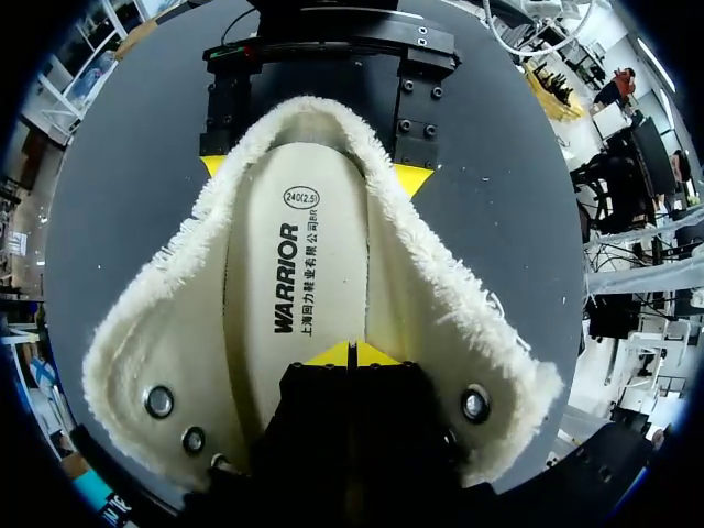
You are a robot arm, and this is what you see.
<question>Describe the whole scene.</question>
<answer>A cream shoe with a fluffy edge and metal eyelets lies opened out on a dark grey surface, showing an insole with dark printing. Black mechanical parts with yellow pieces are at the top and bottom of the shoe. Around the surface, the wide-angle view shows a cluttered indoor workspace with cables, equipment and people.</answer>
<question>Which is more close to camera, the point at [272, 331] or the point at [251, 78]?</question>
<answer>The point at [272, 331]</answer>
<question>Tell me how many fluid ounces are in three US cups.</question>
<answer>Three US cups contain 24 US fluid ounces.</answer>
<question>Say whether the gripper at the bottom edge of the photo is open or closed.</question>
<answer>The gripper is closed, with its two fingertips together.</answer>
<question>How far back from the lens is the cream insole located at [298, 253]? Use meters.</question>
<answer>0.103 m</answer>
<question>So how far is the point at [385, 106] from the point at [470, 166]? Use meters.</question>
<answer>0.075 m</answer>
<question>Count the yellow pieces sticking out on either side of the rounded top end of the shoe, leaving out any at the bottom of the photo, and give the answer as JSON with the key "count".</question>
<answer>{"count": 2}</answer>
